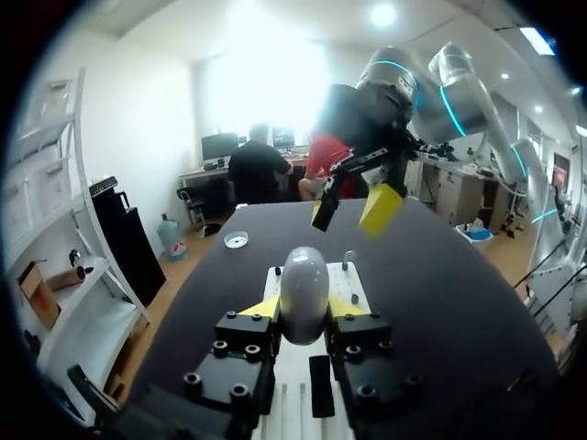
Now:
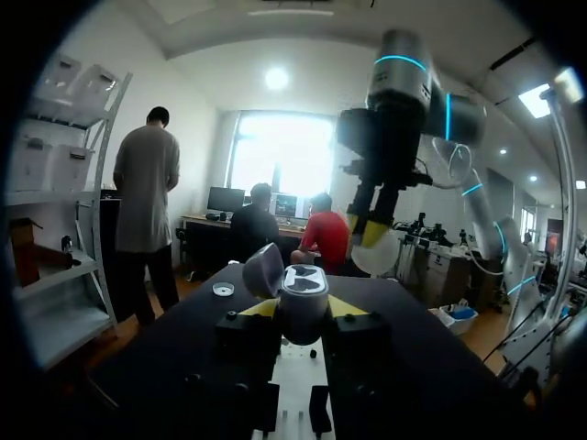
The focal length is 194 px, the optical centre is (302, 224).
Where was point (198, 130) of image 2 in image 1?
[174, 88]
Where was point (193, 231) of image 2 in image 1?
[195, 186]
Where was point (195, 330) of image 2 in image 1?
[216, 299]
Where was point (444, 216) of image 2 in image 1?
hidden
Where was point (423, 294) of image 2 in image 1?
[438, 211]
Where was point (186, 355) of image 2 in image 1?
[212, 335]
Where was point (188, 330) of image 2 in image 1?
[208, 302]
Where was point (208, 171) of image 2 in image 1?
[195, 123]
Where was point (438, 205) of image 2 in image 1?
hidden
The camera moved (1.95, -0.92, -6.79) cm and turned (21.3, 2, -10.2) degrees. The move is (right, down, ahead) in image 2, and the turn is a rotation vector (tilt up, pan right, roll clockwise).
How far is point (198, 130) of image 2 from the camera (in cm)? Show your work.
Same point in image 1: (174, 88)
Lens distortion: too large to triangulate
Estimated depth ≈ 225.6 cm
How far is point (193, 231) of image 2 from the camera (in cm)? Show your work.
Same point in image 1: (195, 186)
Lens distortion: too large to triangulate
Estimated depth ≈ 231.8 cm
